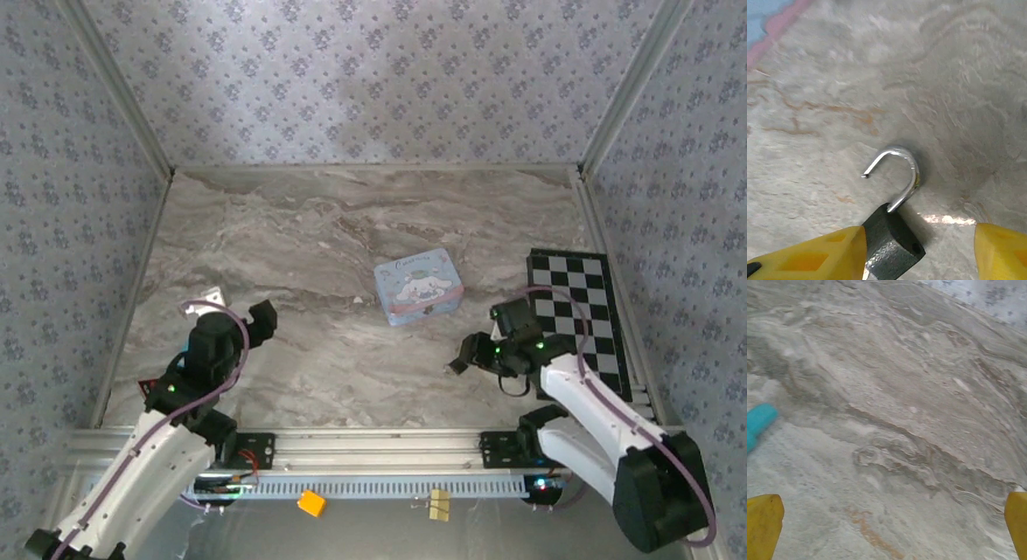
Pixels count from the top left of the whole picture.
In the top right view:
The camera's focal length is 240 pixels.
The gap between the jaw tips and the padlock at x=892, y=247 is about 3 centimeters.
